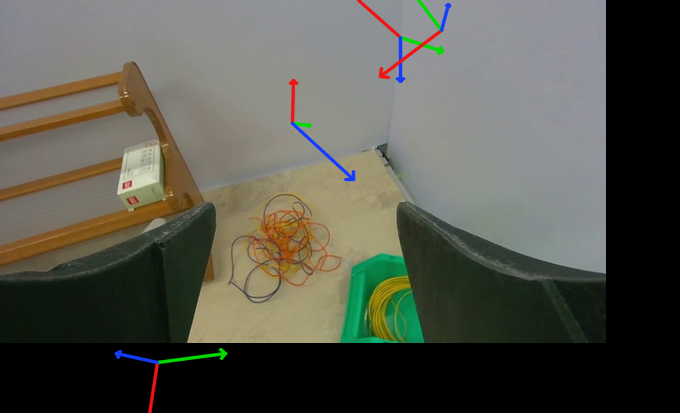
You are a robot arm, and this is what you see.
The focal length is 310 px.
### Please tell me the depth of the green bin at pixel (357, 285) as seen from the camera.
about 44.5cm

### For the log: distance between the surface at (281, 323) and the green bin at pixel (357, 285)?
about 12.4cm

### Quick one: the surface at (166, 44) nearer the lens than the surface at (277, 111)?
yep

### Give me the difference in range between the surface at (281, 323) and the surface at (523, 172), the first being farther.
about 10.3cm

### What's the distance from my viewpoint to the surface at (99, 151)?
about 51.7cm

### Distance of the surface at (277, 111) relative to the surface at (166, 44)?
about 21.6cm

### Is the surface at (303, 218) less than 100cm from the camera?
yep

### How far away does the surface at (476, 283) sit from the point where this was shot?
about 7.9cm

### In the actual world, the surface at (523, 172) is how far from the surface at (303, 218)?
about 35.5cm

